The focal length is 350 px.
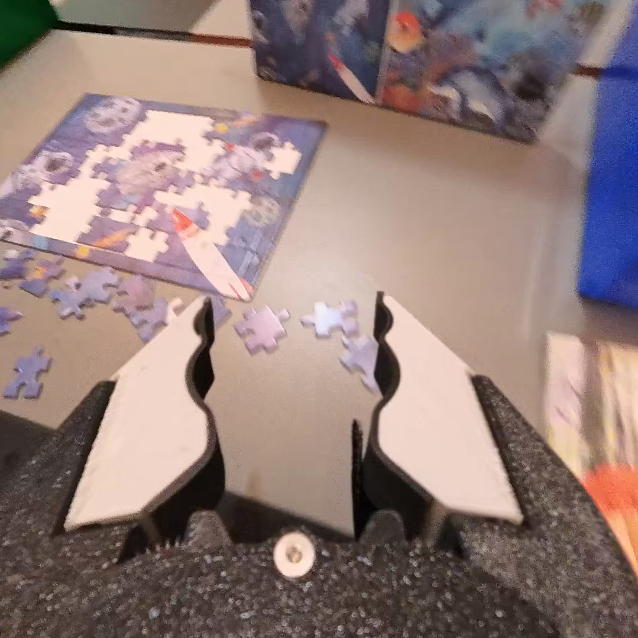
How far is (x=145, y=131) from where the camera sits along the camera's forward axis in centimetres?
37.1

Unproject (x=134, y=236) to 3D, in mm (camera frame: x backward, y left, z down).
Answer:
(-303, 166, -72)

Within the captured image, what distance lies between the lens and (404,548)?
0.052 m

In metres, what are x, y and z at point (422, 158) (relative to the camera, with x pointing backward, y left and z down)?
(-0.328, -0.091, -0.144)

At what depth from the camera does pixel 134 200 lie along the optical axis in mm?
323

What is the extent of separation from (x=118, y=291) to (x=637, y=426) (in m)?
0.365

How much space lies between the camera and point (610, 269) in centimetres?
21.5

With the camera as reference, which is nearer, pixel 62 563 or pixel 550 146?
pixel 62 563

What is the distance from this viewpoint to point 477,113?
32.8 centimetres

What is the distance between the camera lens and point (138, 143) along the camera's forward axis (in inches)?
14.27

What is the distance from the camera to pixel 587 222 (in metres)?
0.274

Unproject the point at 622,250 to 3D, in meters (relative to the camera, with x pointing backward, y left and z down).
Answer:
(-0.206, -0.167, -0.037)

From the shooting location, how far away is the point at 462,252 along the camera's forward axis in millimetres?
278

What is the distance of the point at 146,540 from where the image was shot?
0.196 feet

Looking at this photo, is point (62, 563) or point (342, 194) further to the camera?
point (342, 194)

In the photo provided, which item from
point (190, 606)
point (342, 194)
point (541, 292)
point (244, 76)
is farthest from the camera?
point (244, 76)

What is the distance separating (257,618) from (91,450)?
47mm

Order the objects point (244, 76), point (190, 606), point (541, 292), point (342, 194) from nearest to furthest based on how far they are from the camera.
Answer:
1. point (190, 606)
2. point (541, 292)
3. point (342, 194)
4. point (244, 76)

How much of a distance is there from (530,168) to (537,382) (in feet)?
0.631

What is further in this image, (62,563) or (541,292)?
(541,292)

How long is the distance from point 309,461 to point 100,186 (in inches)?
12.86

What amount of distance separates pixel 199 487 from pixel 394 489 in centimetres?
3.9

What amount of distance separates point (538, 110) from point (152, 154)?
35.4 cm
